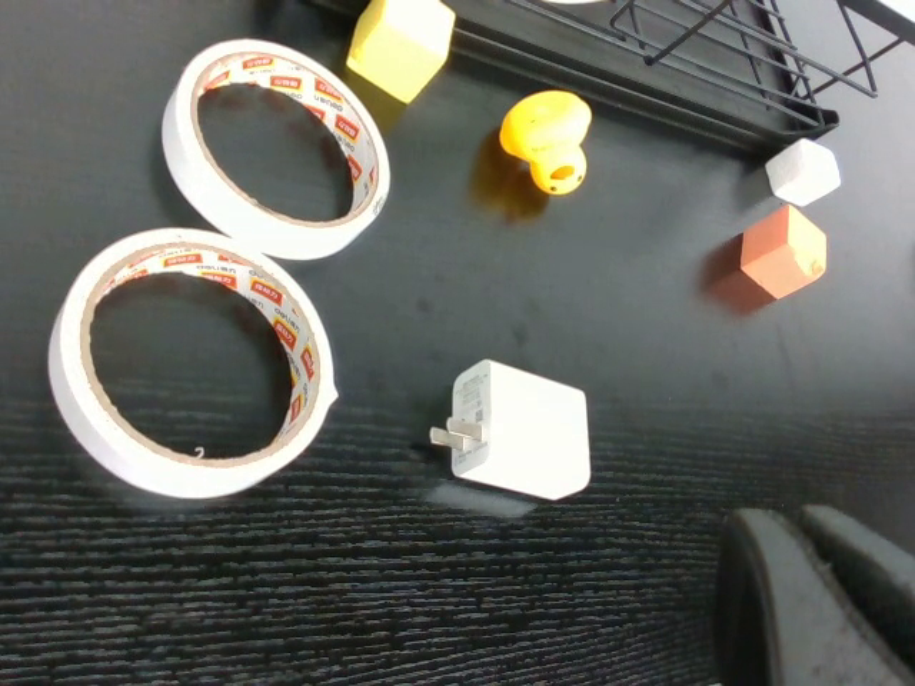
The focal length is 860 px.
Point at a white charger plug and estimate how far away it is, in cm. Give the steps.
Pixel: (518, 430)
Edges: (452, 411), (589, 457)
Apparent span = √((589 - 452)² + (457 - 411)²) = 145 px
Physical span ≈ 6.2 cm
Depth = focal length · physical span / apparent span = 860 · 6.2 / 145 = 36.8 cm
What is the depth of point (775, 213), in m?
0.57
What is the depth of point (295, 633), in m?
0.30
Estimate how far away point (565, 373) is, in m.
0.43
